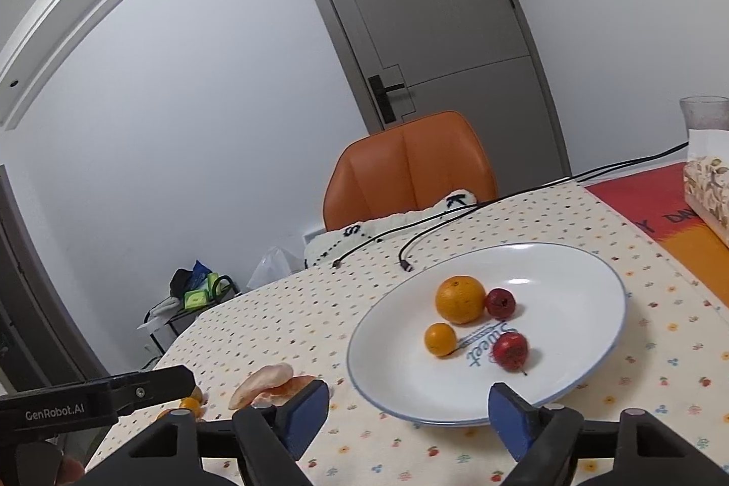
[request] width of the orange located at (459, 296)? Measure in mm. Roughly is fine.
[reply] 41 millimetres
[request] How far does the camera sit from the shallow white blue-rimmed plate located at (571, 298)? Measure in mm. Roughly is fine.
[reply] 278 millimetres
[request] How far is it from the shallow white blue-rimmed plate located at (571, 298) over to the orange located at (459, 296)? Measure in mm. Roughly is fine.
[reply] 91 millimetres
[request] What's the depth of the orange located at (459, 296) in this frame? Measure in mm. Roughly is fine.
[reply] 303 millimetres
